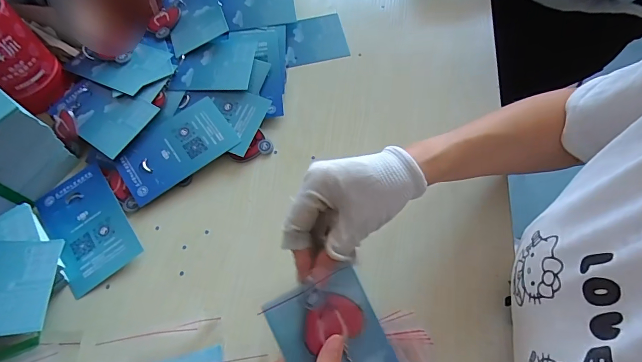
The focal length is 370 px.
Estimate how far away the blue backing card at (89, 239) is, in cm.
40.9
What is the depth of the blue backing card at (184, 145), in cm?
43.6
